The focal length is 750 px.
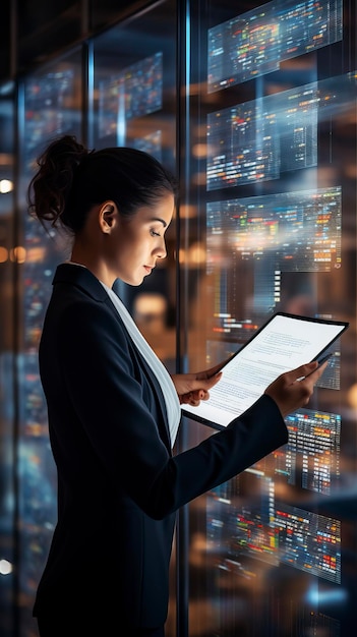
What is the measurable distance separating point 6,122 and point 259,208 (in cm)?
196

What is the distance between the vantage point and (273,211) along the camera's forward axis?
1906 mm

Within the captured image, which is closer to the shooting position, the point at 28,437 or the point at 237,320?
the point at 237,320

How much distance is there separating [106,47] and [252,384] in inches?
68.4

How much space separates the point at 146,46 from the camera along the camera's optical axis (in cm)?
246

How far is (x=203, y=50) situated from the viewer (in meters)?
2.18

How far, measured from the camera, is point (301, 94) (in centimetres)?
181

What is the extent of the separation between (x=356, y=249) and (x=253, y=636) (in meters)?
1.08

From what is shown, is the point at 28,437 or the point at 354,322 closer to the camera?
the point at 354,322

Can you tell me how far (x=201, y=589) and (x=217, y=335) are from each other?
0.75m

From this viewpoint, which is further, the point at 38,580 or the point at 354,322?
the point at 38,580

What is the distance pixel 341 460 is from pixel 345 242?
1.62 ft

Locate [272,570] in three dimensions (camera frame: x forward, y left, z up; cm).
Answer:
(191, -24, -64)

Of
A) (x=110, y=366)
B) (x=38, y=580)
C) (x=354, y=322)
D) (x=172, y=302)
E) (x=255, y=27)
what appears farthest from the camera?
(x=38, y=580)

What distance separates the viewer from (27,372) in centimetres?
339

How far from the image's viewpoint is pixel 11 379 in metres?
3.46

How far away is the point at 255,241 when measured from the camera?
198cm

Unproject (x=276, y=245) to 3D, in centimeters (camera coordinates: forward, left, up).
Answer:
(190, -25, 18)

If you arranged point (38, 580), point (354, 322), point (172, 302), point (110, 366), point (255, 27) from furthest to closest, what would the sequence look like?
point (38, 580)
point (172, 302)
point (255, 27)
point (354, 322)
point (110, 366)

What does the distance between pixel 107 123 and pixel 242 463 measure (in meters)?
1.86

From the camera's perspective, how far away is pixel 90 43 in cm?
281

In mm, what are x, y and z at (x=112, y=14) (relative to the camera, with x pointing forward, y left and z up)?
(2625, 232, 1065)

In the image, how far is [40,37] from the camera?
327 cm
